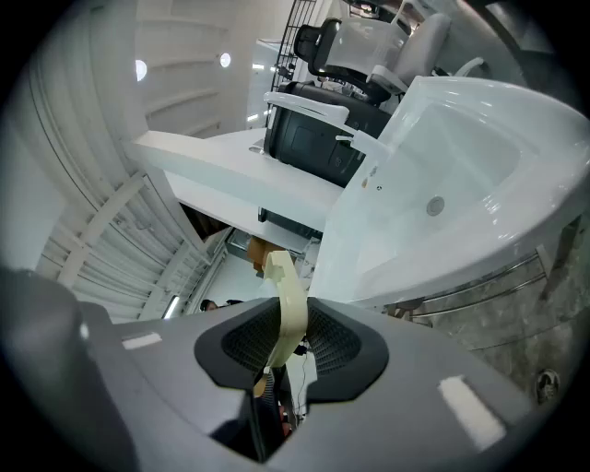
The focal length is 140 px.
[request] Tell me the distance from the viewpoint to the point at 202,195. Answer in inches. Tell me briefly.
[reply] It's roughly 64.3 inches from the lens.
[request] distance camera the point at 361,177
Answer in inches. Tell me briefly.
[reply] Approximately 18.5 inches.
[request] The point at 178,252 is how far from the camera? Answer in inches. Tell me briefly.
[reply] Roughly 90.1 inches.
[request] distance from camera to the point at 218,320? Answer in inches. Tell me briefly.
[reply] About 2.5 inches.
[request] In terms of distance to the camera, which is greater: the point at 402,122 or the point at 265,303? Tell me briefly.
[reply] The point at 402,122 is the more distant one.
